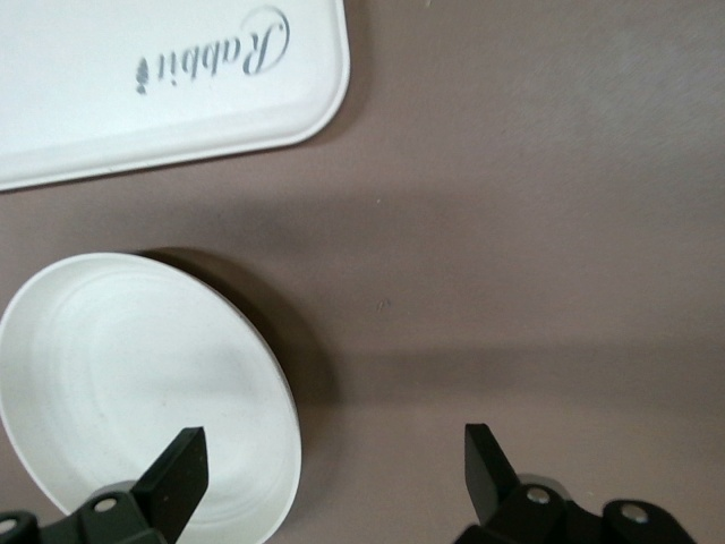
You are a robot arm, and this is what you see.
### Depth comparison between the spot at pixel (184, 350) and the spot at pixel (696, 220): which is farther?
the spot at pixel (184, 350)

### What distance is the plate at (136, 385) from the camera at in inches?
10.8 in

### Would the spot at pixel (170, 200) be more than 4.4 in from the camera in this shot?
yes

